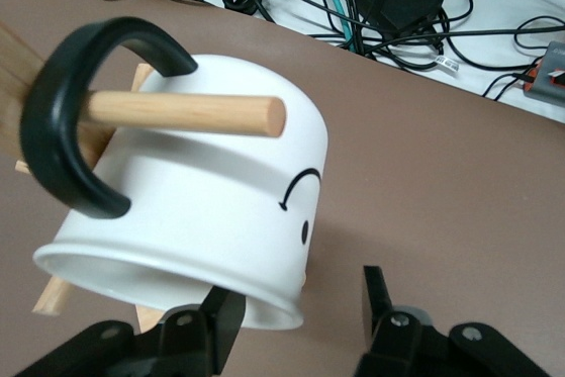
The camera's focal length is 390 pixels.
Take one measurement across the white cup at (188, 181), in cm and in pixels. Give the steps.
True size ~ 7.8 cm
Endpoints: (98, 163), (315, 207)
Apparent size = sqrt((315 - 98)**2 + (207 - 163)**2) = 221 px
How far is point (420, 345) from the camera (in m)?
0.11
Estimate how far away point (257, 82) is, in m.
0.15
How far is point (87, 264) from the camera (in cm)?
15.2
